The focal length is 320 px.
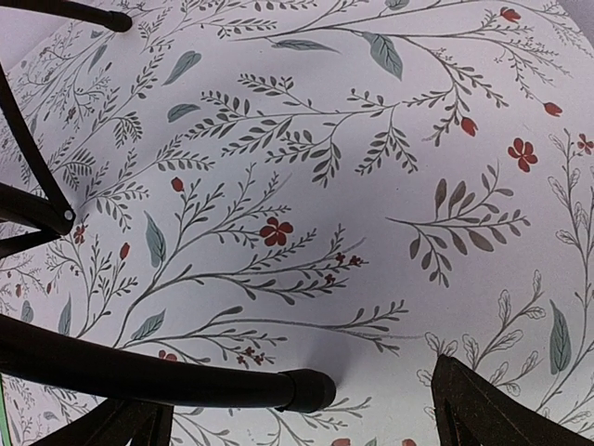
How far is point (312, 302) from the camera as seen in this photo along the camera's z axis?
0.135 m

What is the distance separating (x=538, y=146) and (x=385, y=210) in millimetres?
90

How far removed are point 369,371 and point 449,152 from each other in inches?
4.13

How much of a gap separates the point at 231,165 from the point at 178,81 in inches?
3.17

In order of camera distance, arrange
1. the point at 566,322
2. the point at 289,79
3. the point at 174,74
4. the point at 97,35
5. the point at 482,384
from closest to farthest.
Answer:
the point at 482,384, the point at 566,322, the point at 289,79, the point at 174,74, the point at 97,35

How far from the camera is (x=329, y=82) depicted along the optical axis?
0.515ft

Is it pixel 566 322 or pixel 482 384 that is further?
pixel 566 322

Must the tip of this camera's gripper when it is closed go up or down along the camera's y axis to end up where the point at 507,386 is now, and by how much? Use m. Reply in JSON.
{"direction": "down", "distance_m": 0.021}

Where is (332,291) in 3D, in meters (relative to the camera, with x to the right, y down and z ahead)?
(0.015, 0.030, 0.134)

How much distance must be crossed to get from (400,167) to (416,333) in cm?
7.4

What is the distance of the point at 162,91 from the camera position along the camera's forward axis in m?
0.184

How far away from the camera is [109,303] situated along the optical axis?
0.520ft

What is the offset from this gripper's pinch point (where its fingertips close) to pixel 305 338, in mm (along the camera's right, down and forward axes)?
(2, -1, 38)

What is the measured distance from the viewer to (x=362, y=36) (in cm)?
16.0

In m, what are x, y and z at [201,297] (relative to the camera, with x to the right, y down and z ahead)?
(-0.047, 0.037, 0.146)

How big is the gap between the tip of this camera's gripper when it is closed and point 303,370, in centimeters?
2.9

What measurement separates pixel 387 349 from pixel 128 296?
0.450 feet

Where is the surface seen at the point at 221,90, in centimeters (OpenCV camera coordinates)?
(-4.5, -7.7, 17.2)

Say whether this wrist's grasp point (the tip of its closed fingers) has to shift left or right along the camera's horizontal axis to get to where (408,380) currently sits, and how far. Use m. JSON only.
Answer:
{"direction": "right", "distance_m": 0.046}

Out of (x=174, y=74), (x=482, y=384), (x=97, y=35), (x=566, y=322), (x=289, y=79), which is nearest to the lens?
(x=482, y=384)

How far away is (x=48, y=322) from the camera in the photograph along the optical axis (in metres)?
0.168

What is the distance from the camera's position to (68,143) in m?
0.200

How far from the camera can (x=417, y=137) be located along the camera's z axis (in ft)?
0.460

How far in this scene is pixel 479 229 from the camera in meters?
0.125

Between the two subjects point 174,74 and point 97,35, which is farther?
point 97,35

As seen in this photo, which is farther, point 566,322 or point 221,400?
point 566,322

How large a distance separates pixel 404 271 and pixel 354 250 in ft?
0.078
